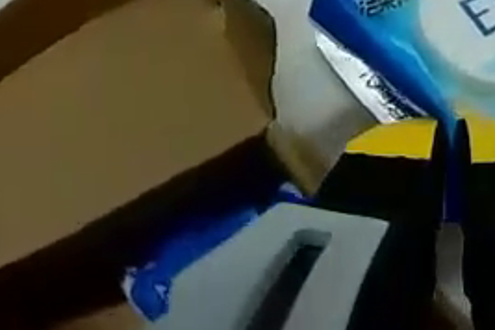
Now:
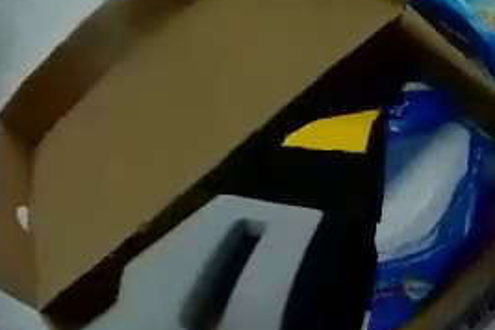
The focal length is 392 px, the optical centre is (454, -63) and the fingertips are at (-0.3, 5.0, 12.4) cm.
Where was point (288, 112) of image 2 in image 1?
[144, 199]
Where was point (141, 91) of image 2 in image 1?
[35, 107]
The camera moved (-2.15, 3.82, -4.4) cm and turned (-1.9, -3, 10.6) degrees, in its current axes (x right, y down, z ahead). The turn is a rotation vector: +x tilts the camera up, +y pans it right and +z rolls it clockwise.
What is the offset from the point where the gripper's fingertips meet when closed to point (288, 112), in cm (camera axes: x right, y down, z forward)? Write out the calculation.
Same point in image 1: (144, 199)
Lens distortion: too large to triangulate
Depth ≈ 13.0 cm
Right of the camera ≈ -6.4 cm
Down from the camera ≈ 6.7 cm
From the fingertips = (right, down, depth) - fingertips = (-6.4, 6.7, 13.0) - (-0.3, 5.0, 12.4) = (-6.1, 1.7, 0.6) cm
Would closing now pinch that exact spot? no
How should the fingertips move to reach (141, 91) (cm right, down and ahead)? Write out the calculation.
Same point in image 1: (35, 107)
Lens distortion: too large to triangulate
Depth ≈ 15.8 cm
Right of the camera ≈ -18.0 cm
Down from the camera ≈ 8.8 cm
From the fingertips = (right, down, depth) - fingertips = (-18.0, 8.8, 15.8) - (-0.3, 5.0, 12.4) = (-17.7, 3.8, 3.4) cm
Would closing now pinch that exact spot? no
